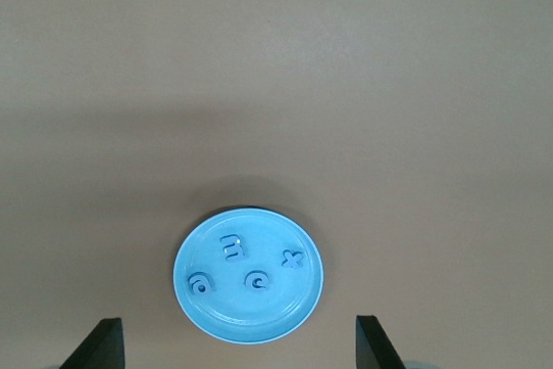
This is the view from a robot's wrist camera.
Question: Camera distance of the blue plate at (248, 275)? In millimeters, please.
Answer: Around 537mm.

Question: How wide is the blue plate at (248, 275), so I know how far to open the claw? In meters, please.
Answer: roughly 0.197m

